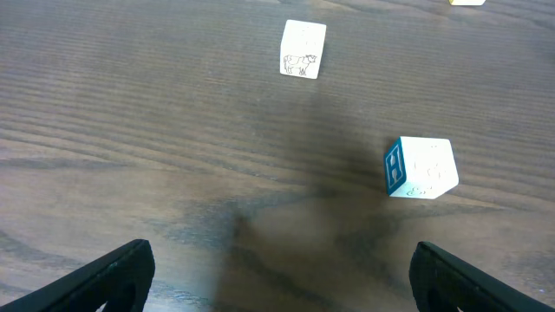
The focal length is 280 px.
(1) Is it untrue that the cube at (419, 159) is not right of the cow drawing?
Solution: yes
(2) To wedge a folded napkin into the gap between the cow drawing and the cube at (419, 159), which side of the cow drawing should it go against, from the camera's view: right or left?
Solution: right
